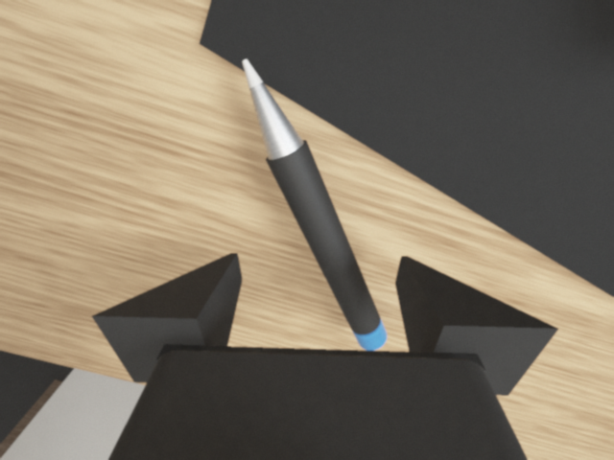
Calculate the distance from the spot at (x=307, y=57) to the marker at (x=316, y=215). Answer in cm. Around 5.5cm
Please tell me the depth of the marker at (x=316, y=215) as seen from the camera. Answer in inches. Around 4.4in
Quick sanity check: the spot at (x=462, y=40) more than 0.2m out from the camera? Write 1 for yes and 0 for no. 0
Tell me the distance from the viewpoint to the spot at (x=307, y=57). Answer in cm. Around 9.7cm
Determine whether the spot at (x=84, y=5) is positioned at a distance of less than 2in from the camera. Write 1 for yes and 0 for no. 0
